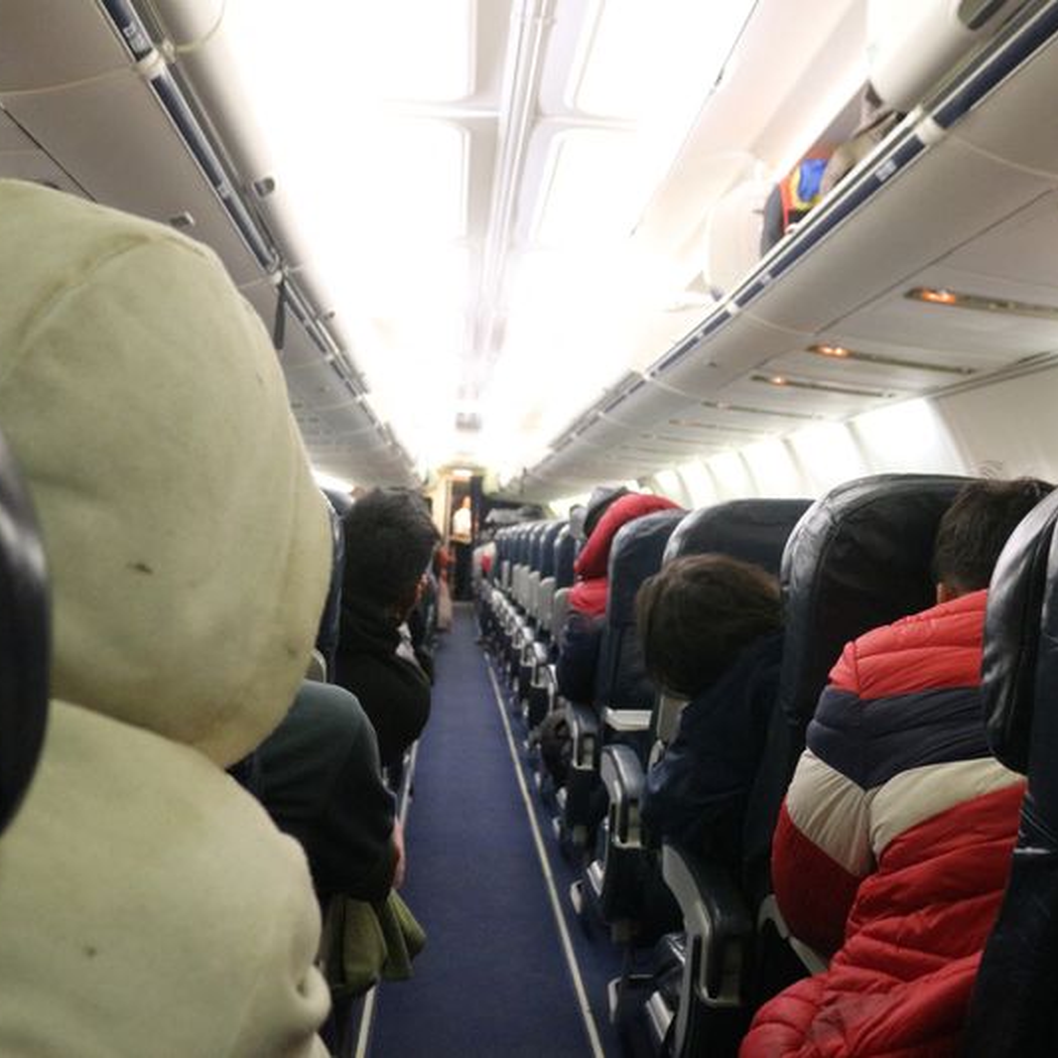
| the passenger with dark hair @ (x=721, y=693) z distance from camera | 2.00 metres |
